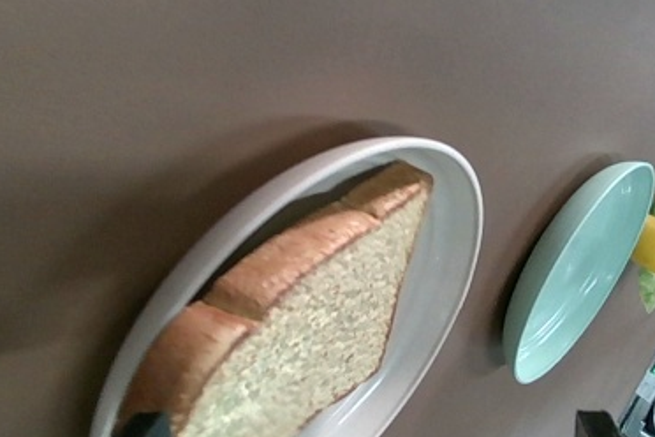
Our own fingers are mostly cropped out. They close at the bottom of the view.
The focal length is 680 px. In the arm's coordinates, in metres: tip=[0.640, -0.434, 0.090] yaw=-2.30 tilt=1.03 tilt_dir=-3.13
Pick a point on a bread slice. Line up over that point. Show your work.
Bread slice: pixel (291, 330)
Going straight down, the gripper lands at: (196, 268)
Error right in the image ≈ 0.017 m
Error up in the image ≈ -0.037 m
Image right, in the arm's axes = (cos(yaw), sin(yaw)) = (cos(-2.30), sin(-2.30)) = (-0.666, -0.746)
Image up, in the arm's axes = (-sin(yaw), cos(yaw)) = (0.746, -0.666)
Move = error right * image right + error up * image up = 0.017 * (-0.666, -0.746) + (-0.037) * (0.746, -0.666) = (-0.039, 0.012) m
New position = tip + move = (0.640, -0.434) + (-0.039, 0.012) = (0.601, -0.422) m
Distance to move = sqrt((-0.039)^2 + 0.012^2) = 0.041 m
Lined up before moving (within 0.02 m)? 0.041 >= 0.02, so no
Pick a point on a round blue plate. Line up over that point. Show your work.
Round blue plate: pixel (544, 335)
Going straight down, the gripper lands at: (196, 268)
Error right in the image ≈ 0.258 m
Error up in the image ≈ -0.357 m
Image right, in the arm's axes = (cos(yaw), sin(yaw)) = (cos(-2.30), sin(-2.30)) = (-0.666, -0.746)
Image up, in the arm's axes = (-sin(yaw), cos(yaw)) = (0.746, -0.666)
Move = error right * image right + error up * image up = 0.258 * (-0.666, -0.746) + (-0.357) * (0.746, -0.666) = (-0.438, 0.045) m
New position = tip + move = (0.640, -0.434) + (-0.438, 0.045) = (0.202, -0.389) m
Distance to move = sqrt((-0.438)^2 + 0.045^2) = 0.440 m
Lined up before moving (within 0.02 m)? 0.440 >= 0.02, so no
